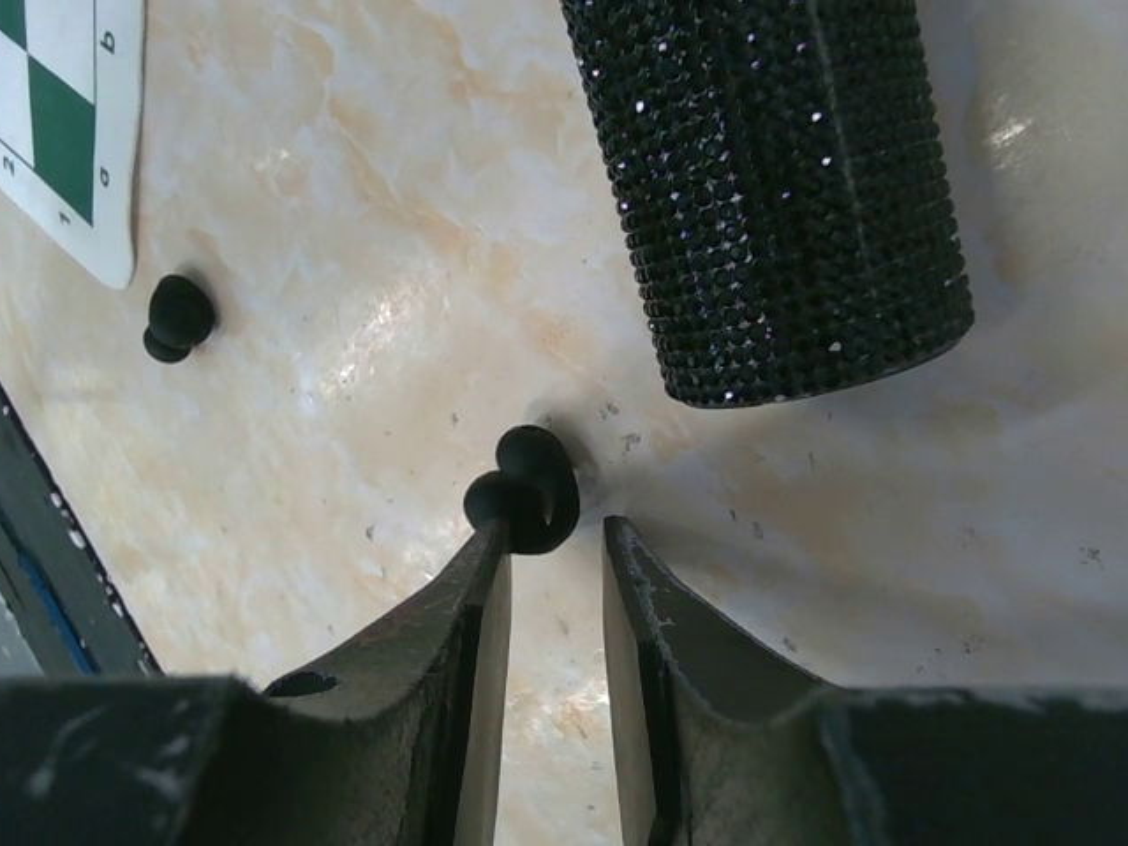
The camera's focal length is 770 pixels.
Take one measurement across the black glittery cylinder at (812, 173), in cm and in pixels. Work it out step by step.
Actual span ≈ 3.7 cm
Edge pixels: (620, 210), (940, 149)
Span in the image = √((940 - 620)² + (210 - 149)²) = 326 px
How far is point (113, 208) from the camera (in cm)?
22.1
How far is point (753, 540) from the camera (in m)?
0.135
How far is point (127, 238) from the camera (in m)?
0.223
